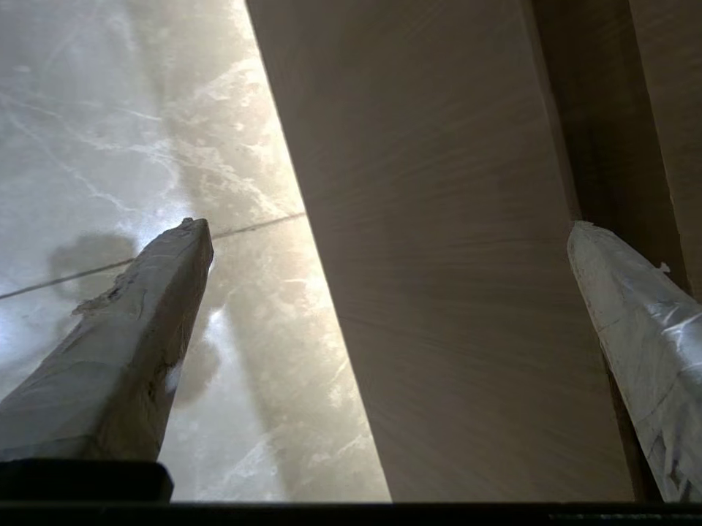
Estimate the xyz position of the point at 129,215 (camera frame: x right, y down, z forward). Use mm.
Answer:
(-235, -50, 506)

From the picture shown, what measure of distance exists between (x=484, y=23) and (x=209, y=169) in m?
0.426

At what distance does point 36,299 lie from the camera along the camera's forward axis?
473 millimetres

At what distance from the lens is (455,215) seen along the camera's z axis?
0.212m

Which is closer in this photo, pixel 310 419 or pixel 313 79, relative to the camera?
pixel 313 79

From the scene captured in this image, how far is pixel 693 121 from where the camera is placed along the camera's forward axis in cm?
11.5

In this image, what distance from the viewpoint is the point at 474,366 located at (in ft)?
0.783

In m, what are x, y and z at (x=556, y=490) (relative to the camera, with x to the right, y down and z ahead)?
(0.094, 0.104, 0.214)

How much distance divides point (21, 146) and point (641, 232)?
540 millimetres

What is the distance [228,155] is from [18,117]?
0.673 feet

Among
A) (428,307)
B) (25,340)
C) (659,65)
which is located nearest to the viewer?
(659,65)

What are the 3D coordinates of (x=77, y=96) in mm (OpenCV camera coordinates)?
(-282, -173, 490)

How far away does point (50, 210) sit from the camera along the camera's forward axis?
479mm

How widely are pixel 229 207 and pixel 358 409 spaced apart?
29.5cm

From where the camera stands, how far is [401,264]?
0.886 ft

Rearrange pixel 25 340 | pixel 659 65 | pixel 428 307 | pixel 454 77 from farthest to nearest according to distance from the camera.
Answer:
pixel 25 340 > pixel 428 307 > pixel 454 77 > pixel 659 65

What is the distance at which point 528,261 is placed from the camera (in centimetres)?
18.3

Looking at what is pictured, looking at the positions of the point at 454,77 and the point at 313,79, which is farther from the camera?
the point at 313,79

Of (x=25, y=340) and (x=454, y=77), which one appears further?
(x=25, y=340)

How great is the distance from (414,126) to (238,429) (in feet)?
1.449

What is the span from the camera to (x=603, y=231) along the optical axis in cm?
11.3

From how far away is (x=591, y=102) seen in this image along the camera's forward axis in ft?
0.461

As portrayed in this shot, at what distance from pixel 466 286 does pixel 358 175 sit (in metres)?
0.099
